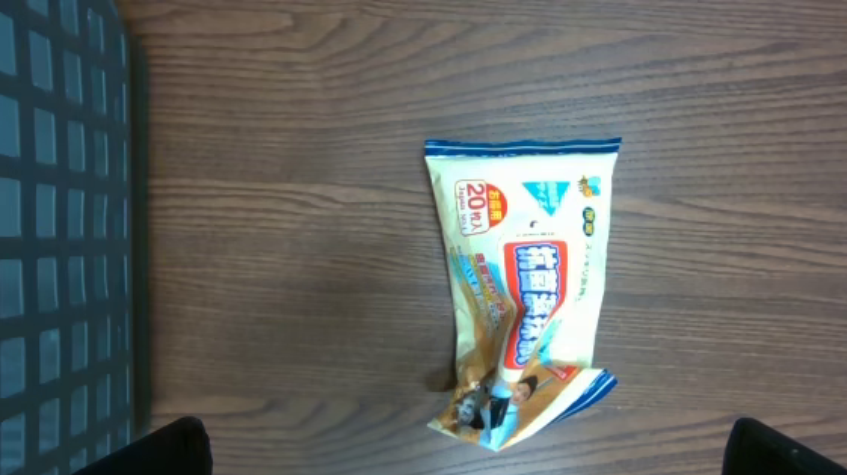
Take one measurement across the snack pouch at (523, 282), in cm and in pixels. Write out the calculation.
Actual size ≈ 19.9 cm
Edge pixels: (523, 143), (525, 437)
Size in pixels = √((525 - 523)² + (437 - 143)²) = 294 px
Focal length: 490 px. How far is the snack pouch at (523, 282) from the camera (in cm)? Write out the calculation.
Depth = focal length × actual size / size in pixels = 490 × 19.9 / 294 = 33.2 cm
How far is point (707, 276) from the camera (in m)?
0.37
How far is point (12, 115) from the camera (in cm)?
21.9
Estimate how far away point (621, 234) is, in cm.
36.6
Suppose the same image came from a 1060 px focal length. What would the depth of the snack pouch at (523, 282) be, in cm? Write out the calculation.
Depth = focal length × actual size / size in pixels = 1060 × 19.9 / 294 = 71.7 cm
